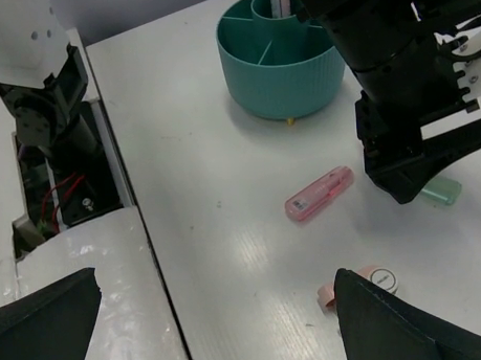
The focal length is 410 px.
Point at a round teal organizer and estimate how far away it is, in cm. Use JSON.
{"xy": [283, 66], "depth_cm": 41.7}
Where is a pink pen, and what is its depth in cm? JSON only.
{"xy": [311, 200], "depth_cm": 42.6}
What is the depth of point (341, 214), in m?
0.426
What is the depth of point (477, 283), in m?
0.368
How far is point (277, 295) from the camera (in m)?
0.393
